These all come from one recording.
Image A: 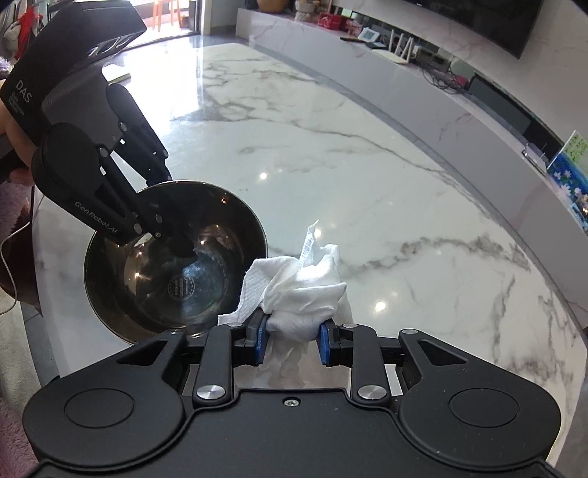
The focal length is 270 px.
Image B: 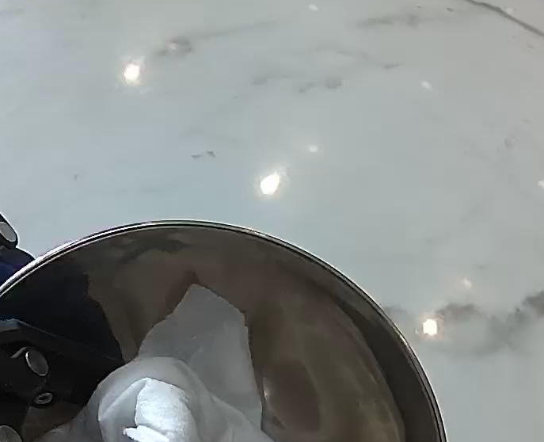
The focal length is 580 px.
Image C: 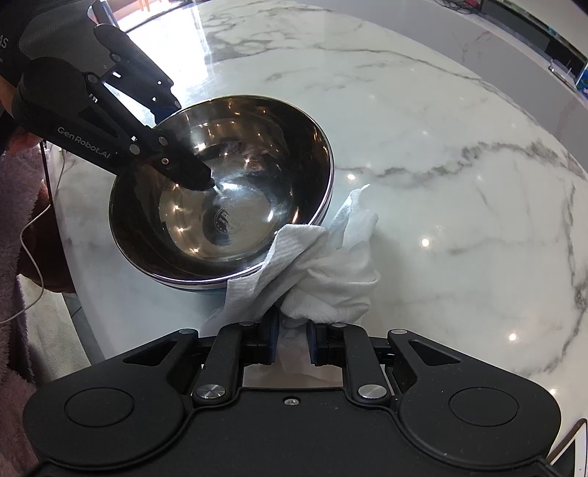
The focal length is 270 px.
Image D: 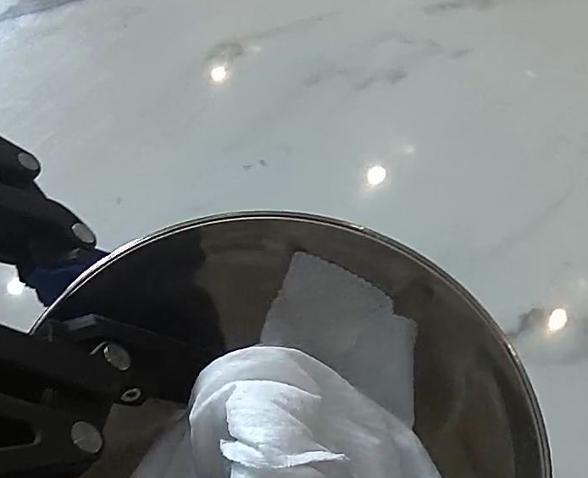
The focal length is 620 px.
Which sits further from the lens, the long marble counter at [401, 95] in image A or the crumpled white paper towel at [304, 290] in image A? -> The long marble counter.
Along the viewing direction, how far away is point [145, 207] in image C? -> 144 millimetres.
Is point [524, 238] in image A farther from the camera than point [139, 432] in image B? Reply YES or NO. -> YES.
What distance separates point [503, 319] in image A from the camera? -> 262 millimetres.
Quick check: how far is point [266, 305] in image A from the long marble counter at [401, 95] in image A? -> 1511 millimetres.
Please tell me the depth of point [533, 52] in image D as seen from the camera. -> 310 millimetres.
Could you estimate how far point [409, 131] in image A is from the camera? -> 1308 millimetres.
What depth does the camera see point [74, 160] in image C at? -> 261 millimetres.
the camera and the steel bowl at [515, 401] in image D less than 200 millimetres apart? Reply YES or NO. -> YES.
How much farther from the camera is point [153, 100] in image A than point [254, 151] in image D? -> 137 millimetres.
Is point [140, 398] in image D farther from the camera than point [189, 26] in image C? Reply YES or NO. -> NO.
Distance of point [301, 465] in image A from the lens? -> 37 millimetres.
